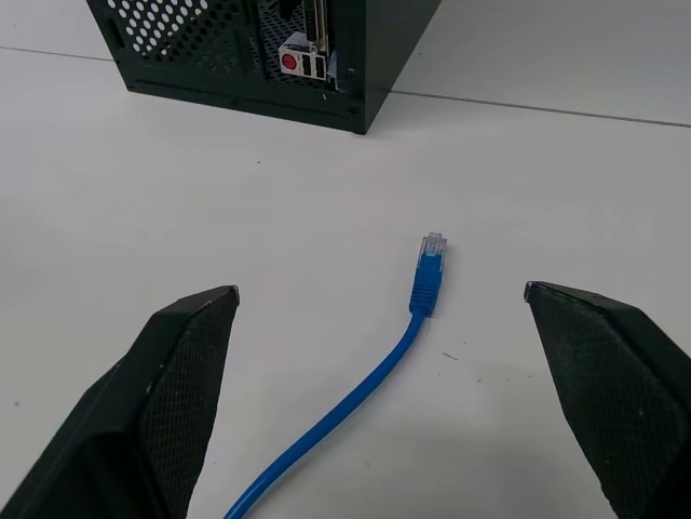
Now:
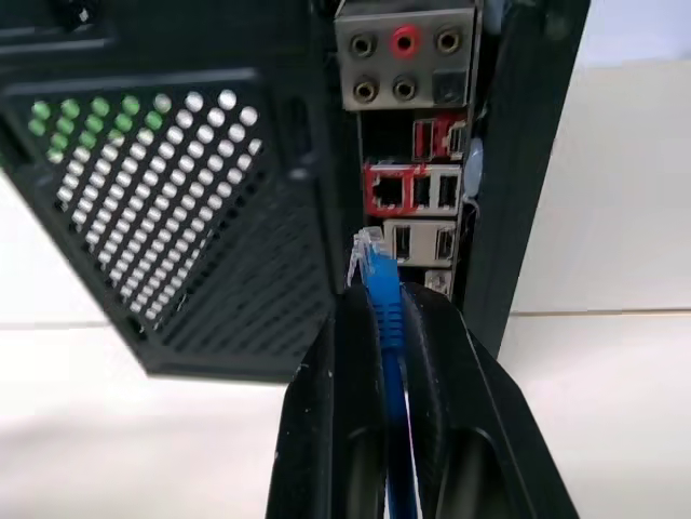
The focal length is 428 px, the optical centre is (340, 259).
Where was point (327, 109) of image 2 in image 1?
out of view
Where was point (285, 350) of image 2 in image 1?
[219, 70]
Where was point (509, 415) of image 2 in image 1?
on the gripper
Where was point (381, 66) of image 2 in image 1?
out of view
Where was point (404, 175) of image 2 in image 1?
out of view
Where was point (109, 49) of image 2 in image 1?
out of view
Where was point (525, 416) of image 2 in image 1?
on the gripper
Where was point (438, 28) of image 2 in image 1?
out of view
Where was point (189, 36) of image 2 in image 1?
out of view
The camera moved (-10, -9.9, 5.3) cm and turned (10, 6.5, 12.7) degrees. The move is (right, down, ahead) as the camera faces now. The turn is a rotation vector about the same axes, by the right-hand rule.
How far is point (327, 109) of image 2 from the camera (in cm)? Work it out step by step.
In image 1: out of view, so can't triangulate
Depth by eye ≈ 13.4 cm
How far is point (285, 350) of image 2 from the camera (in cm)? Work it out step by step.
In image 1: (219, 70)
Lens distortion: small
With the camera's turn undone = (219, 70) rotated by (-10, -6.5, -12.7) degrees = (142, 182)
Parallax in y = 182 − 350 = -168 px
Pixels from centre = 182 − 259 = -77 px
Depth = (focal length × move down − pixels from centre × move ahead) / parallax = (428 × (-9.9) − (-77) × 5.3) / (-168) = (-4237.2 − (-408.1)) / (-168) = -3829.1 / (-168) = 22.8 cm
